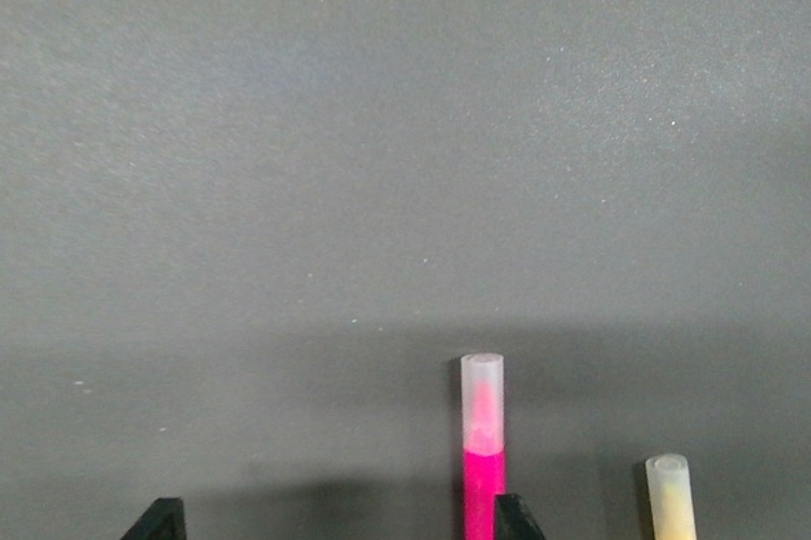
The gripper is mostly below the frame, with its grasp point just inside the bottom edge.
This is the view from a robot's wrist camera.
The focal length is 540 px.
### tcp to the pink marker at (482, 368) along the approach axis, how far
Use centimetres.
3.6

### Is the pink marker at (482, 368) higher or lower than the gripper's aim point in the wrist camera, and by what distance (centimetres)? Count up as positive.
4.5

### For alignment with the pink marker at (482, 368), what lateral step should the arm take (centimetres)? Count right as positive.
5.0

